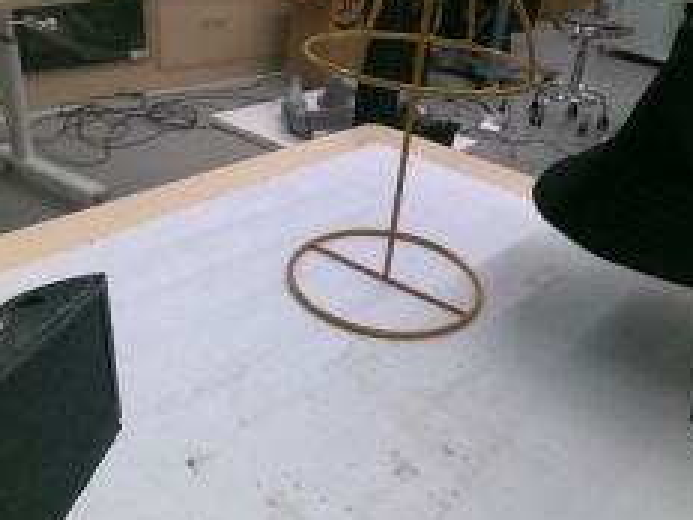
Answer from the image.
distance camera to point (x=563, y=240):
63.7 centimetres.
3D distance between point (x=28, y=390) and point (x=563, y=240):
62.0 centimetres.
farther item, point (x=539, y=431) vs point (x=237, y=294):
Point (x=237, y=294).
point (x=521, y=153) depth estimate:
287.3 centimetres.
point (x=333, y=288) ↔ point (x=646, y=216) distance:
23.2 centimetres.
viewer distance to point (x=28, y=390):
7.0 centimetres.
